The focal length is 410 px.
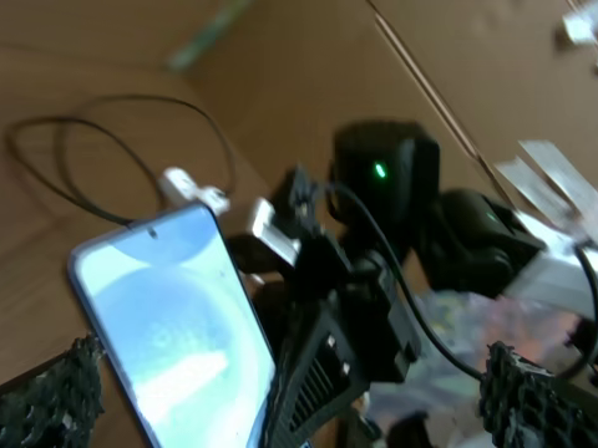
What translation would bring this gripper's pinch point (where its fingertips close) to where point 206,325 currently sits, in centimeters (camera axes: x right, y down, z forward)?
(-3.7, 0.9, 7.5)

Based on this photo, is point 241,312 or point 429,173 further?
point 429,173

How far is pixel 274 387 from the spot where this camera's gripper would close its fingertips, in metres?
0.109

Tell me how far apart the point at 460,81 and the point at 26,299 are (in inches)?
35.25

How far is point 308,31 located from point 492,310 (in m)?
0.830

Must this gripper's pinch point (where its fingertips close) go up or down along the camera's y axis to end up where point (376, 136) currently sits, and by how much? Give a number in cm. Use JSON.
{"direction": "up", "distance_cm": 9.4}

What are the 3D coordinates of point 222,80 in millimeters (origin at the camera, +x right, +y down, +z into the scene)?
(-190, -357, 1002)

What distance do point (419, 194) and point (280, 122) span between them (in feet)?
2.496

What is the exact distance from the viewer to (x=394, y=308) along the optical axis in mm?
231

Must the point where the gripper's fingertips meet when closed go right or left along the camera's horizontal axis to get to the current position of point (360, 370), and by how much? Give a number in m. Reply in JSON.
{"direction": "right", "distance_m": 0.037}

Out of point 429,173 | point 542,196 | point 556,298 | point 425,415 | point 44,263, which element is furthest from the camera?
point 542,196

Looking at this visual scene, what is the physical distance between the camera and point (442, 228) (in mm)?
297

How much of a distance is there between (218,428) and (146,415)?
35 millimetres

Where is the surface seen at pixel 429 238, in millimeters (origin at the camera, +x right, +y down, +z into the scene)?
(97, 11, 302)

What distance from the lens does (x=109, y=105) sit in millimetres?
660

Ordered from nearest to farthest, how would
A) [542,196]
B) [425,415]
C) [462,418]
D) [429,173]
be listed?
1. [429,173]
2. [462,418]
3. [425,415]
4. [542,196]

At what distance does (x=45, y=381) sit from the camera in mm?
75

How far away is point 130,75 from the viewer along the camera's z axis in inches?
30.75

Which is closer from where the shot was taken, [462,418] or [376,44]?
[462,418]

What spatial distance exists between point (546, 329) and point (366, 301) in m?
1.019

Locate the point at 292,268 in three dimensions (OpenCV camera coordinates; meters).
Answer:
(-0.004, 0.026, 0.237)

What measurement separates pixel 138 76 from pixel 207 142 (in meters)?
0.187

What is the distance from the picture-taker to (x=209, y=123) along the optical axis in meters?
0.967

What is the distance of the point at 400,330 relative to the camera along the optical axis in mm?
233

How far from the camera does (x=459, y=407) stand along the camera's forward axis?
0.486m

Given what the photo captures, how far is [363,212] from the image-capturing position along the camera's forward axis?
274mm

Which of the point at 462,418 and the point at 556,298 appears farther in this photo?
the point at 462,418
